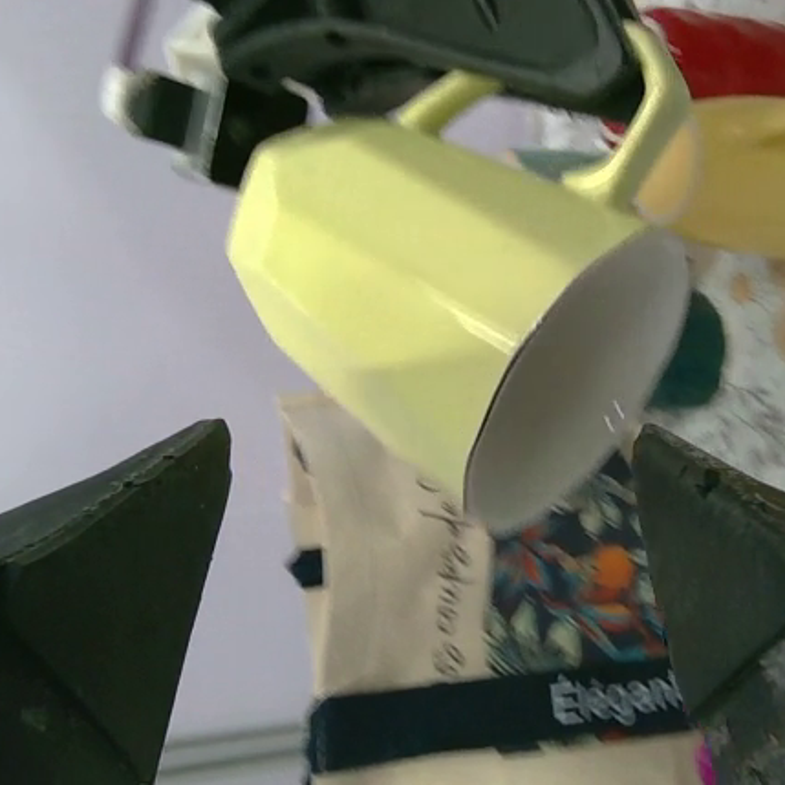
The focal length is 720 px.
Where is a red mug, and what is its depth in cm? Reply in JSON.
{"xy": [723, 53], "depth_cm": 37.9}
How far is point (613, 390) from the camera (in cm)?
16.8
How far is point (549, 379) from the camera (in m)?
0.148
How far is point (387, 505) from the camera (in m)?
0.404
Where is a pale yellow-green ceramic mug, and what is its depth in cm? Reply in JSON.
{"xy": [489, 310], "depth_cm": 14.0}
